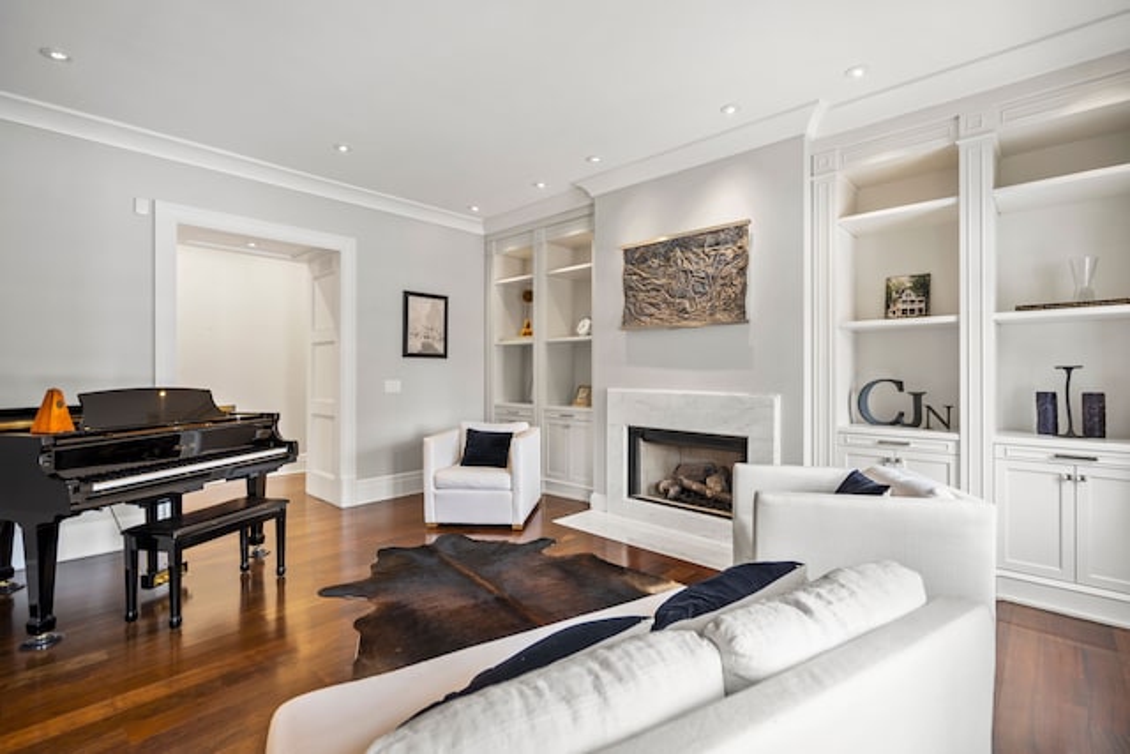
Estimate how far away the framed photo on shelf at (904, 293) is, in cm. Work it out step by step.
Endpoints: (884, 295), (930, 295)
Physical span ≈ 28.7 cm
Apparent span = 930 - 884 = 46 px
Focal length ≈ 550 px
Distance = focal length · physical span / apparent span = 550 · 28.7 / 46 = 343.2 cm
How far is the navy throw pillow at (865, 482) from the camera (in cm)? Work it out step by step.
Endpoints: (838, 485), (890, 487)
Physical span ≈ 21.0 cm
Apparent span = √((890 - 838)² + (487 - 485)²) = 52 px
Distance = focal length · physical span / apparent span = 550 · 21.0 / 52 = 222.1 cm
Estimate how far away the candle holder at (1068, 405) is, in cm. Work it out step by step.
Endpoints: (1068, 364), (1072, 437)
Physical span ≈ 37.8 cm
Apparent span = √((1072 - 1068)² + (437 - 364)²) = 73 px
Distance = focal length · physical span / apparent span = 550 · 37.8 / 73 = 284.8 cm
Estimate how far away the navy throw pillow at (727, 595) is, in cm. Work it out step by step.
Endpoints: (651, 628), (800, 562)
Physical span ≈ 35.1 cm
Apparent span = √((800 - 651)² + (628 - 562)²) = 163 px
Distance = focal length · physical span / apparent span = 550 · 35.1 / 163 = 118.4 cm
